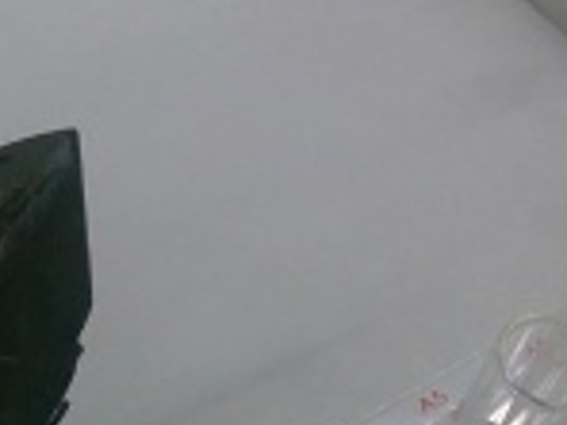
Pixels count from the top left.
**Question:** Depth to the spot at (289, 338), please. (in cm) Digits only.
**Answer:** 23.8

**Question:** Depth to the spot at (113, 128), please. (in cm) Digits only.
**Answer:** 28.2

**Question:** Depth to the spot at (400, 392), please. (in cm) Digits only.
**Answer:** 23.1

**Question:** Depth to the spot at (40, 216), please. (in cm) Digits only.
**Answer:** 8.4

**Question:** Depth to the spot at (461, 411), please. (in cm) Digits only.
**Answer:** 15.1

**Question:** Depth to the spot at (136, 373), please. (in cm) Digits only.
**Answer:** 22.8

